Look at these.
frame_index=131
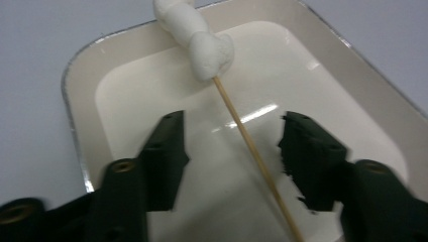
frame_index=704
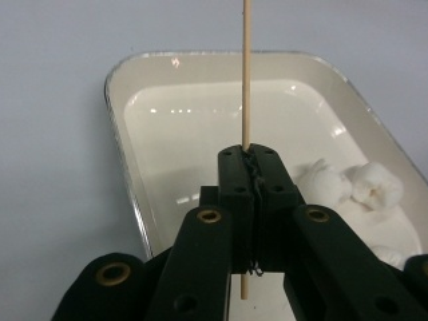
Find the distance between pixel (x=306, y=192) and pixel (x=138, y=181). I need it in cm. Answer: I'd say 7.9 cm.
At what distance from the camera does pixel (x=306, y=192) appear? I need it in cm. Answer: It's about 13.9 cm away.
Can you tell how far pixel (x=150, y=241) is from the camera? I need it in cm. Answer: About 10.2 cm from the camera.
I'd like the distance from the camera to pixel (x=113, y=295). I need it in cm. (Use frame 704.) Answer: It's 5.2 cm away.
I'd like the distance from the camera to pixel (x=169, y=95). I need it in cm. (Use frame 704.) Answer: Roughly 16.1 cm from the viewpoint.
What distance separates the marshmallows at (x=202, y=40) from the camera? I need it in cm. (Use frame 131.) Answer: I'd estimate 10.1 cm.
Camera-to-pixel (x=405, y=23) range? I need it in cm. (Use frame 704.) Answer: About 32.3 cm.
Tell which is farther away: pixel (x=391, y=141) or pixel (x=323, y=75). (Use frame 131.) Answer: That would be pixel (x=323, y=75).
